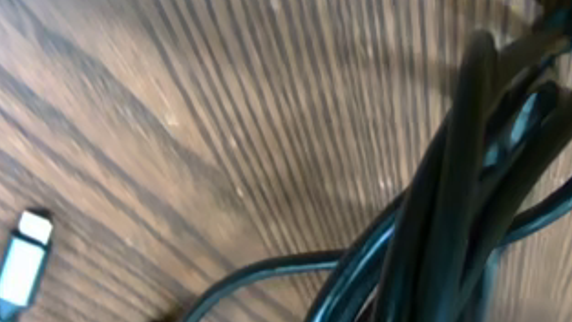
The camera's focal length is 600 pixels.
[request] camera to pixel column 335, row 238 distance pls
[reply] 0.197m, roughly.
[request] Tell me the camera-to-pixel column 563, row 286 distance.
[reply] It's about 0.235m away.
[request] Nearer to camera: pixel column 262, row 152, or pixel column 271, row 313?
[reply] pixel column 262, row 152
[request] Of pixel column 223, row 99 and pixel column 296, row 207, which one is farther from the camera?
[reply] I'd go with pixel column 296, row 207.
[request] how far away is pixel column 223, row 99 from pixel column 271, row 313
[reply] Roughly 0.114m in a straight line.
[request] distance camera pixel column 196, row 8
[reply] The camera is 0.129m from pixel column 196, row 8.
